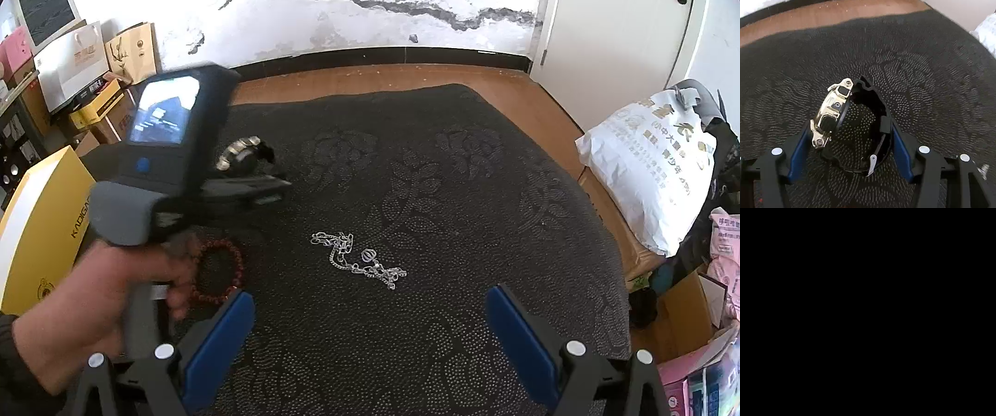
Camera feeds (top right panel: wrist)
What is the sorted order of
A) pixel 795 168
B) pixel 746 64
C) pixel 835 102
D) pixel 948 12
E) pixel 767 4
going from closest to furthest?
pixel 795 168, pixel 835 102, pixel 746 64, pixel 767 4, pixel 948 12

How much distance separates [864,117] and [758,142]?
0.394ft

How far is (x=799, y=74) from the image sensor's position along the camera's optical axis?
0.549ft

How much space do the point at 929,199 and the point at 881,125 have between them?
0.209 ft

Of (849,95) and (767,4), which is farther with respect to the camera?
(767,4)

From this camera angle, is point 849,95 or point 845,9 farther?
point 845,9

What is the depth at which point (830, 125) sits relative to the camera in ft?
0.308

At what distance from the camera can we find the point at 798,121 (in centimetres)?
14.1

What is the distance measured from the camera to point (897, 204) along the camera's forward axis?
0.376 ft

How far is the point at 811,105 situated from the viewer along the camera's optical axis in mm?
151

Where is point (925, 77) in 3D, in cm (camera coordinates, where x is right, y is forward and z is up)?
(7.8, 18.5, 3.3)

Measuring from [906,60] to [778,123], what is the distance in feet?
0.588

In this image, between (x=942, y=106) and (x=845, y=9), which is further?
(x=845, y=9)

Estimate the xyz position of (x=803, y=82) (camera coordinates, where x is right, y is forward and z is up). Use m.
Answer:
(-0.077, 0.162, 0.024)

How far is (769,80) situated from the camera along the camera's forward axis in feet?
0.516

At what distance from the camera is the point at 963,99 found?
0.175 m

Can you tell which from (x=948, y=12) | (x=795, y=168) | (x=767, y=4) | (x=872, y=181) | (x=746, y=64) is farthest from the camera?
(x=948, y=12)

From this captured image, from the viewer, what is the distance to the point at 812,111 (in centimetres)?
14.8

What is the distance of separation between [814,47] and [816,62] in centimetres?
3.2

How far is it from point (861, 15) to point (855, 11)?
90 mm

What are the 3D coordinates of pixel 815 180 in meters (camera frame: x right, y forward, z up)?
(-0.045, 0.117, -0.073)

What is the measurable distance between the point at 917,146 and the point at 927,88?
0.353 feet

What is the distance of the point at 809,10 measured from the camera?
0.992 m
